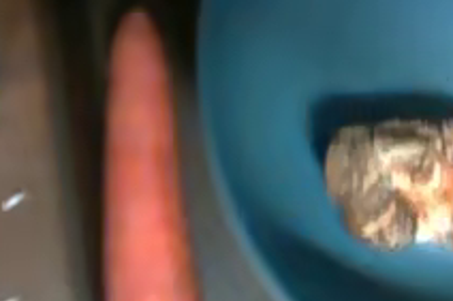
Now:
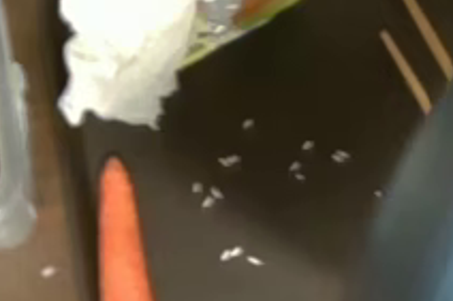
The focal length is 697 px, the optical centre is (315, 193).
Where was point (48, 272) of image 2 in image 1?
[14, 201]
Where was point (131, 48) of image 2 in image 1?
out of view
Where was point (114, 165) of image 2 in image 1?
[134, 21]
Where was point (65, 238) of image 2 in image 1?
[45, 146]
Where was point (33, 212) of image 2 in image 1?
out of view
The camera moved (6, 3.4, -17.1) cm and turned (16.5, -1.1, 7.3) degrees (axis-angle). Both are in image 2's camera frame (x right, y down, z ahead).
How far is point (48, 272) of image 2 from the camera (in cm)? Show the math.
In image 1: (14, 201)
Lens distortion: small
With the camera's turn undone = (14, 201) rotated by (-16.5, 1.1, -7.3) degrees = (31, 447)
Shift in y = 447 - 272 = 175 px
Pixels from centre = 447 - 193 = 254 px
Depth = (focal length × move down - pixels from centre × move ahead) / shift = (697 × 3.4 - 254 × (-17.1)) / 175 = (2369.8 - (-4343.4)) / 175 = 6713.2 / 175 = 38.4 cm
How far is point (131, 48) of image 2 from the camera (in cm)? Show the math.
In image 1: out of view, so can't triangulate
Depth ≈ 39.5 cm
